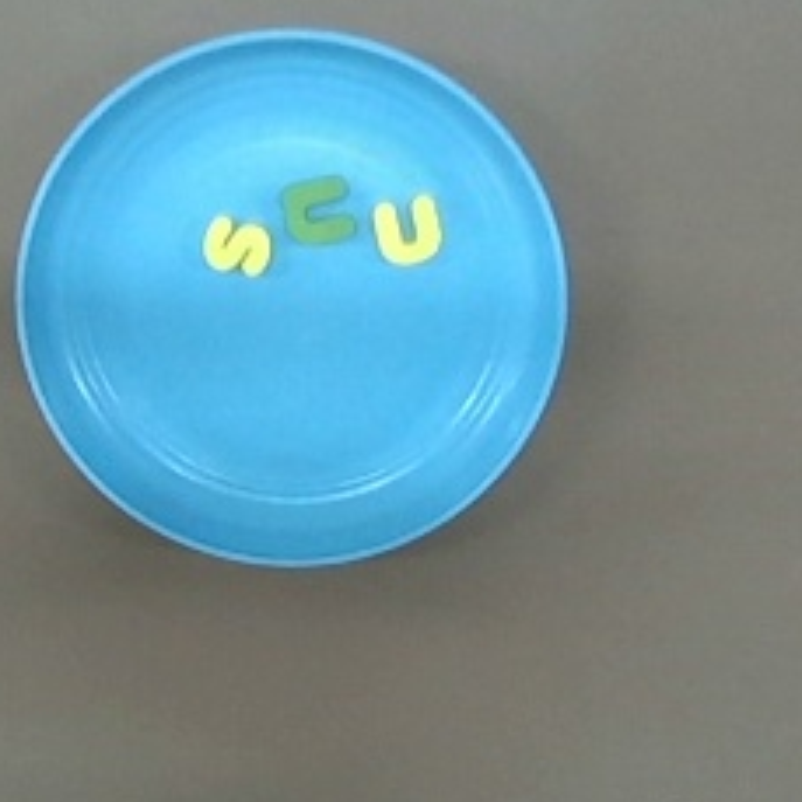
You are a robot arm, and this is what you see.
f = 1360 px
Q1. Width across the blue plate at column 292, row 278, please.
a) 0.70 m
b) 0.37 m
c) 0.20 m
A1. c

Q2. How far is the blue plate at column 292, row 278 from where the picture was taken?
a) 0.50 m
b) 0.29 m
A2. a

